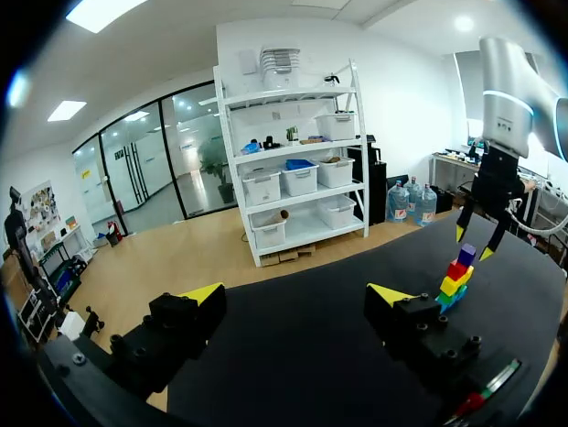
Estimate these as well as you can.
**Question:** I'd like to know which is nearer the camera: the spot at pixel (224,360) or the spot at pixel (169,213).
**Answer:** The spot at pixel (224,360)

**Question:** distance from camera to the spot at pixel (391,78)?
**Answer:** 5.7 ft

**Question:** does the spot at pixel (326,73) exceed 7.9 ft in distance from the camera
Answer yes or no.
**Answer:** No

